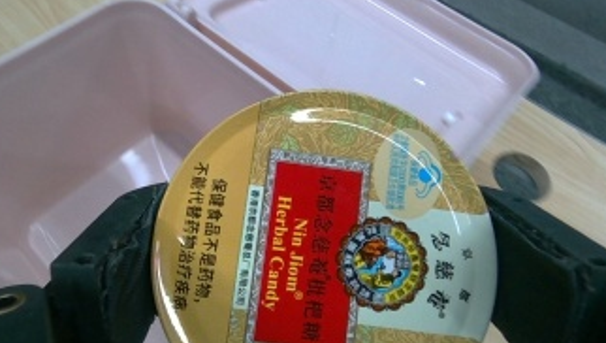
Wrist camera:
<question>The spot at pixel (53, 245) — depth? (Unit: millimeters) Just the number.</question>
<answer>279</answer>
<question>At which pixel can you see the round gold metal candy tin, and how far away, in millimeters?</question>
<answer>(322, 255), 77mm</answer>
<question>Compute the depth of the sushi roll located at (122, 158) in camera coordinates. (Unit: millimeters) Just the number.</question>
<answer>not in the image</answer>
